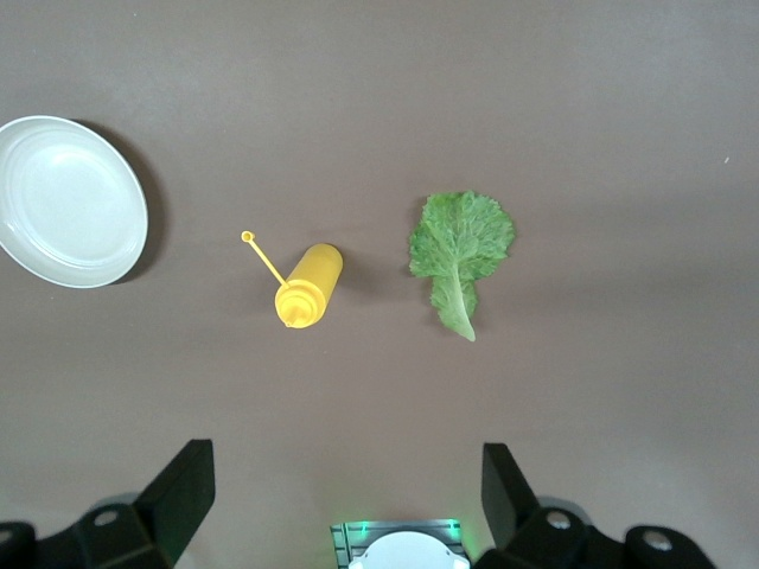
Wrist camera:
What would it take, sideways and vertically, for the arm to point at the green lettuce leaf @ [459, 242]?
10.1 cm right, 6.8 cm up.

Figure out the distance from the fingertips to the yellow squeeze bottle @ [304, 295].
Approximately 26.1 cm.

69 cm forward along the gripper axis — would that still leave it short of the green lettuce leaf @ [459, 242]?
No.

